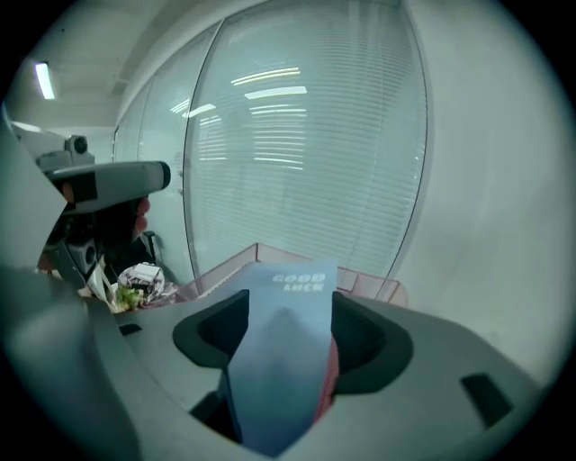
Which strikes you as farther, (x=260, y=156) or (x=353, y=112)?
(x=260, y=156)

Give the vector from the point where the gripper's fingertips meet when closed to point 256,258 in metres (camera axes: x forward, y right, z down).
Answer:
(0.195, -0.067, 0.015)

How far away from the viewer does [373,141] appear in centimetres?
34.8

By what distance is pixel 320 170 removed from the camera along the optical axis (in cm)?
43.3

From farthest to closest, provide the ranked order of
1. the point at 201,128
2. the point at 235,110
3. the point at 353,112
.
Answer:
the point at 201,128 → the point at 235,110 → the point at 353,112

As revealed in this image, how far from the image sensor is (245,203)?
1.857 feet

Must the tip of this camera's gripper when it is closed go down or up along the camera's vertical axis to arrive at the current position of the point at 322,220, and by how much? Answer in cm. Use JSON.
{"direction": "up", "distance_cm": 8.5}

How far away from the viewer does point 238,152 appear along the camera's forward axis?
51.2 centimetres

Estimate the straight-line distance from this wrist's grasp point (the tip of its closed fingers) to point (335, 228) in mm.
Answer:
405

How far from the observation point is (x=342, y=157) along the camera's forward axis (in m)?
0.40

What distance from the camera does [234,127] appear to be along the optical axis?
0.48 m

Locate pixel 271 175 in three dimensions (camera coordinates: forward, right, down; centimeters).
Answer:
(49.4, -6.6, -20.5)

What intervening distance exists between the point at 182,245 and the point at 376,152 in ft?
3.86

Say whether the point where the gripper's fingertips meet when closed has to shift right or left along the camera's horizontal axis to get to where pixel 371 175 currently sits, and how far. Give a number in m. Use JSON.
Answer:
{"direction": "right", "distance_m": 0.271}

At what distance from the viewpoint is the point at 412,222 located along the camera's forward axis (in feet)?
1.16

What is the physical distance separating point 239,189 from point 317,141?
36.2 cm

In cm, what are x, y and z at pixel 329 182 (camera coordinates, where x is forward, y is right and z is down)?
(43.4, 13.8, -15.7)

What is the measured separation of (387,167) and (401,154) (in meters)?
0.07

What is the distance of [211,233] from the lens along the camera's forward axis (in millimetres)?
691

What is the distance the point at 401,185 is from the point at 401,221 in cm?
11.8

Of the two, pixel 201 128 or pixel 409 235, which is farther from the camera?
pixel 201 128

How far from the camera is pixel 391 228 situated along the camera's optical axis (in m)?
0.40

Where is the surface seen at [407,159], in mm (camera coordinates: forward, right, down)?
(322, 375, -219)

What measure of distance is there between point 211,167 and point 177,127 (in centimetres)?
43.8

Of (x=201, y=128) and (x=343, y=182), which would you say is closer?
(x=343, y=182)

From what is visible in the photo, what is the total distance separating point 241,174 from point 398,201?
59.5 cm

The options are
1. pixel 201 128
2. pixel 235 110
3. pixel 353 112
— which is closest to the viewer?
pixel 353 112
